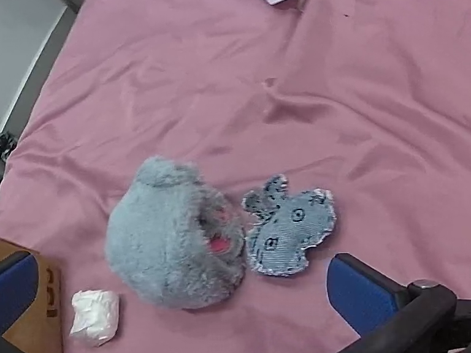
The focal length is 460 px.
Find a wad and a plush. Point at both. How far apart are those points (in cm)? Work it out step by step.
Wad: at (97, 316), depth ≈ 32.5 cm
Plush: at (169, 238), depth ≈ 26.2 cm
Difference across the image ≈ 9.4 cm
Depth difference = 32.5 − 26.2 = 6.3 cm
Straight-line distance = √(difference across the image² + depth difference²) = √(9.4² + 6.3²) = 11.3 cm
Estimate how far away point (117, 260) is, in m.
0.28
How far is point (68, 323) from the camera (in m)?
0.37
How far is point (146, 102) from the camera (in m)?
0.45
